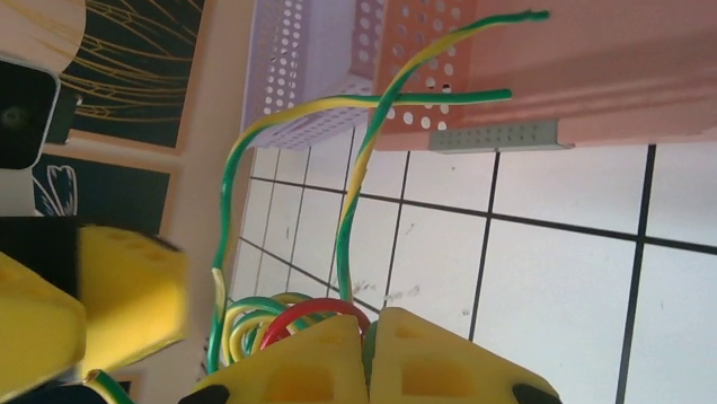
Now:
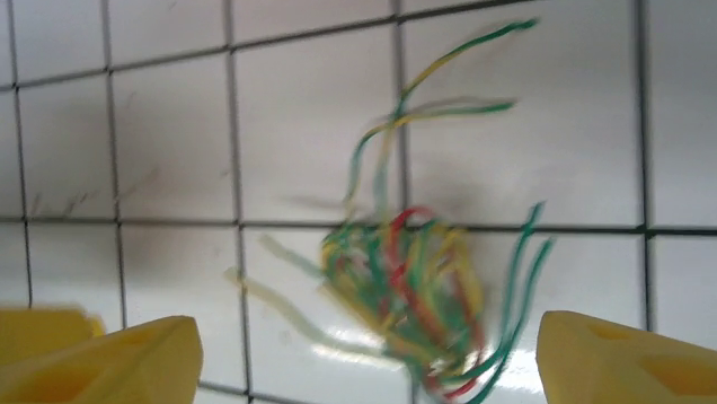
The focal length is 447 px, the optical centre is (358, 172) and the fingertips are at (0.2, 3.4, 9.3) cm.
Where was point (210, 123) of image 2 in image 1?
[463, 268]
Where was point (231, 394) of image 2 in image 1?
out of view
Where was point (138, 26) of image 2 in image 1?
[426, 177]
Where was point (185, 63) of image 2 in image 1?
[454, 214]
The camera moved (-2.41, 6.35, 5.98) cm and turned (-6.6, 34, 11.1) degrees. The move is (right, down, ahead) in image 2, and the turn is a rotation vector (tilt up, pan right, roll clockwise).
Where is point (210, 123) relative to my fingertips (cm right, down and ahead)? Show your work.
In image 1: (463, 268)
Lens distortion: small
Without the rotation = (463, 268) rotated by (6.6, -34, -11.1) degrees = (203, 221)
Disparity in y = 221 - 123 = 98 px
Pixels from centre = 221 - 172 = 49 px
Depth = (focal length × move down - pixels from centre × move ahead) / disparity = (447 × 6.35 - 49 × 5.98) / 98 = (2838.45 - 293.02) / 98 = 2545.43 / 98 = 26.0 cm
Right of the camera = (x - centre x) × depth / focal length = (210 - 358) × 26.0 / 447 = -8.6 cm
Down from the camera = (y - centre y) × depth / focal length = (123 - 172) × 26.0 / 447 = -2.9 cm
From the fingertips = (right, down, depth) - fingertips = (-8.6, -2.9, 26.0) - (0.2, 3.4, 9.3) = (-8.8, -6.3, 16.7) cm
If I closed now, would that point be between the fingertips? no
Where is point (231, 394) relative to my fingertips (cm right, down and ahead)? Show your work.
In image 1: out of view, so can't triangulate
Depth by eye ≈ 26.3 cm
Right of the camera = (x - centre x) × depth / focal length = (231 - 358) × 26.3 / 447 = -7.5 cm
Down from the camera = (y - centre y) × depth / focal length = (394 - 172) × 26.3 / 447 = 13.1 cm
From the fingertips = (right, down, depth) - fingertips = (-7.5, 13.1, 26.3) - (0.2, 3.4, 9.3) = (-7.7, 9.7, 17.0) cm
If I closed now, would that point be between the fingertips? no
